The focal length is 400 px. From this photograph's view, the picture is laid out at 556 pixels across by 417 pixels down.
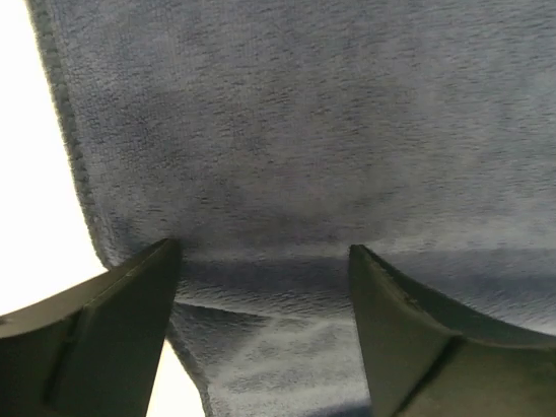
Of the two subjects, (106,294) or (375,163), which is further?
(375,163)

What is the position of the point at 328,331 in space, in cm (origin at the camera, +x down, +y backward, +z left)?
(5.5, -17.9, -2.3)

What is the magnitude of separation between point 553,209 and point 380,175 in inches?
2.88

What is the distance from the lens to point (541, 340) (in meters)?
0.064

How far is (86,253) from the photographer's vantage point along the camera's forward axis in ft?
0.503

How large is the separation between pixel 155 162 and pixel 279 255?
5.7 centimetres

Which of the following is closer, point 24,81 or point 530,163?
point 24,81

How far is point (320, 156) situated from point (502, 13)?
0.066m

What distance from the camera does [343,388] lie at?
210 mm

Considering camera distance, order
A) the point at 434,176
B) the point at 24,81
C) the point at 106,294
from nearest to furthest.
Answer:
the point at 106,294, the point at 24,81, the point at 434,176

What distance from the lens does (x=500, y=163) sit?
137 millimetres

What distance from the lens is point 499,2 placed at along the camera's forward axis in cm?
11.2

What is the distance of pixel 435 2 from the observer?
0.110 meters

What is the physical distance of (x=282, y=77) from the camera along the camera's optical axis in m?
0.114

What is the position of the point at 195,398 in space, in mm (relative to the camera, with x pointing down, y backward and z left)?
(103, -217, 45)

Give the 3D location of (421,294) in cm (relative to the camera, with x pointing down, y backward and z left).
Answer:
(2.0, -9.4, -3.4)

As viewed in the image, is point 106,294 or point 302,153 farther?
point 302,153

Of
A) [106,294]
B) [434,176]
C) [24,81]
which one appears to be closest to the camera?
[106,294]

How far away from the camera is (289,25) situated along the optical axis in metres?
0.107

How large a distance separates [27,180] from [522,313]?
0.683 ft

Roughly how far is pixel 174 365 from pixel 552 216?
181 millimetres

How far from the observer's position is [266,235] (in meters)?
0.146

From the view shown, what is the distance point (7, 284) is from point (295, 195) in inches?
4.77
